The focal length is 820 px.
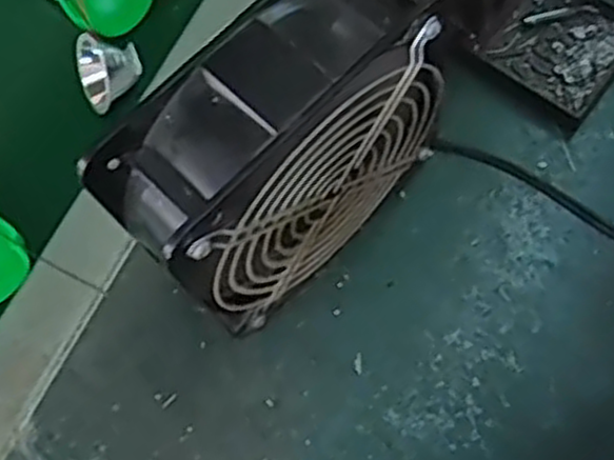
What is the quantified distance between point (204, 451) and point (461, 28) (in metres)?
0.25

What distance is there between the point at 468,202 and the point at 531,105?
62 millimetres

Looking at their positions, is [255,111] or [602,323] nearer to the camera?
[255,111]

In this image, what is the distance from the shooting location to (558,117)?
42.0cm

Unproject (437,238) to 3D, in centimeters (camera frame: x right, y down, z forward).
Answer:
(6.7, 0.4, 42.0)

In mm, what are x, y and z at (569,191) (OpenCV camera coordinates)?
(135, -20, 415)

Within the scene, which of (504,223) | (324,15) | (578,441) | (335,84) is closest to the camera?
(335,84)

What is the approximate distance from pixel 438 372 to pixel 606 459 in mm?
85

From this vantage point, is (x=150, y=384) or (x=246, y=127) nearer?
(x=246, y=127)

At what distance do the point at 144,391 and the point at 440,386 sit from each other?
0.474ft

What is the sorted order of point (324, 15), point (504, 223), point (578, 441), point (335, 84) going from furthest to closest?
point (504, 223) > point (578, 441) > point (324, 15) > point (335, 84)

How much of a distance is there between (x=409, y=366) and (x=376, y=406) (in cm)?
2.5

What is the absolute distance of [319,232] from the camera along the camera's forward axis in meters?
0.38

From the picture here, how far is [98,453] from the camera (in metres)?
0.41

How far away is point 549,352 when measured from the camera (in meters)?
0.39

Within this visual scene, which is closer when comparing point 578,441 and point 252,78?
point 252,78

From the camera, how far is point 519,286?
405mm

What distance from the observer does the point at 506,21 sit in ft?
1.43

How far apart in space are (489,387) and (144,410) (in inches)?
6.57

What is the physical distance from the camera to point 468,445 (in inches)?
15.22

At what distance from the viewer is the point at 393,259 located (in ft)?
1.38

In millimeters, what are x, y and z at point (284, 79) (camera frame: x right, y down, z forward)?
(-8, -54, 297)

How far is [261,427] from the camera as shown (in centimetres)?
40.2
